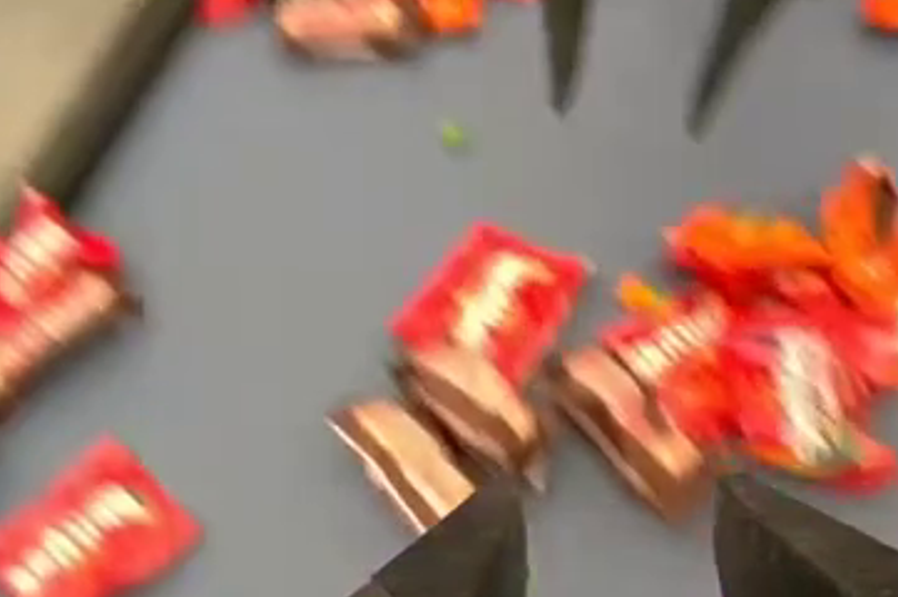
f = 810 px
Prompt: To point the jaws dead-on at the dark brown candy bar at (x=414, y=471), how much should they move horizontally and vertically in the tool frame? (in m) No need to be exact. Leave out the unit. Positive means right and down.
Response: (-0.07, 0.10)

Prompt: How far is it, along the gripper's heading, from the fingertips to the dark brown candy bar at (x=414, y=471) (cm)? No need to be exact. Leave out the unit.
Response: 21

